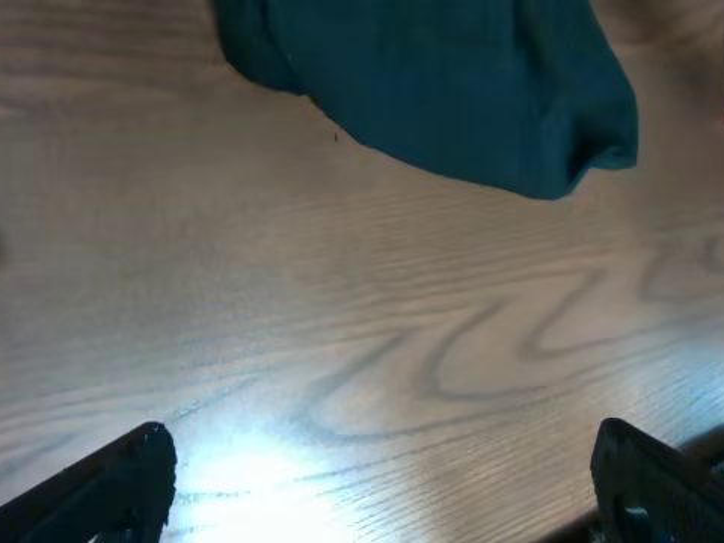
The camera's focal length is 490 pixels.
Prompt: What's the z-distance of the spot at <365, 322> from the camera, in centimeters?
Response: around 34.5 cm

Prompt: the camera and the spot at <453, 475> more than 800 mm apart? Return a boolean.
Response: false

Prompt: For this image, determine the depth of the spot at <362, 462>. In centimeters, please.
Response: around 34.2 cm

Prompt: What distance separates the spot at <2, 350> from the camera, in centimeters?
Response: around 26.9 cm

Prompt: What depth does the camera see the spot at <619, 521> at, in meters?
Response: around 0.085 m

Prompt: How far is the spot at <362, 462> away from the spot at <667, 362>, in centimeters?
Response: around 31.2 cm

